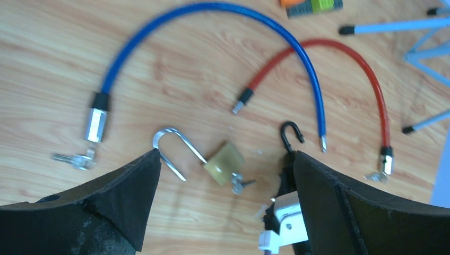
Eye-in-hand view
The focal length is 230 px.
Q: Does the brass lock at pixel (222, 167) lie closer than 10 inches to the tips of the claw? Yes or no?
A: yes
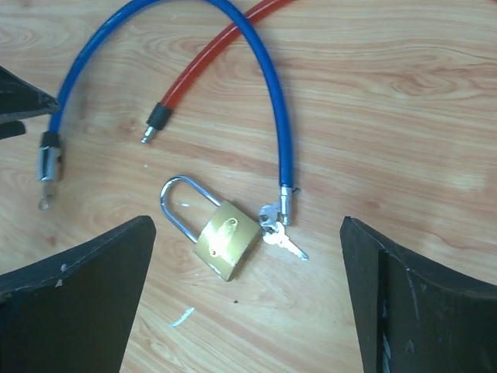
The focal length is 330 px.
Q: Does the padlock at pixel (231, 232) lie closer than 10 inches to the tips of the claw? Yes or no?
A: yes
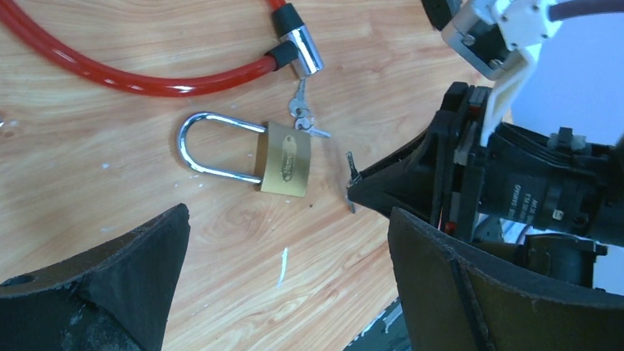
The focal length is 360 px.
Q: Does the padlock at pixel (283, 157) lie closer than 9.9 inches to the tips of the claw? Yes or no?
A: yes
